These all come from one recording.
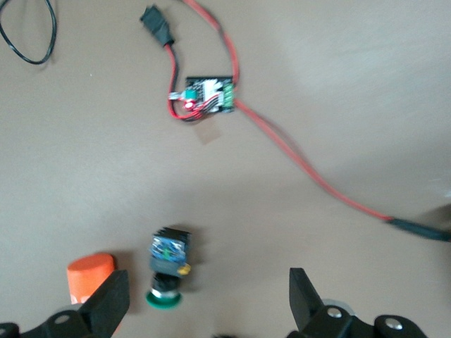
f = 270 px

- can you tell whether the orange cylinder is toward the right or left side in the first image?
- left
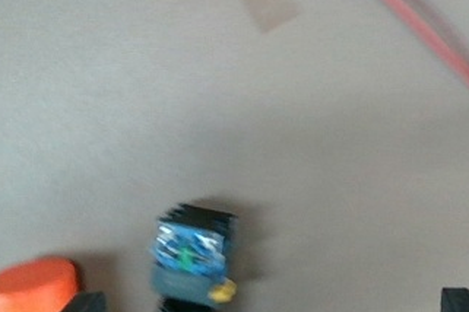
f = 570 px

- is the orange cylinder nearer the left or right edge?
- left
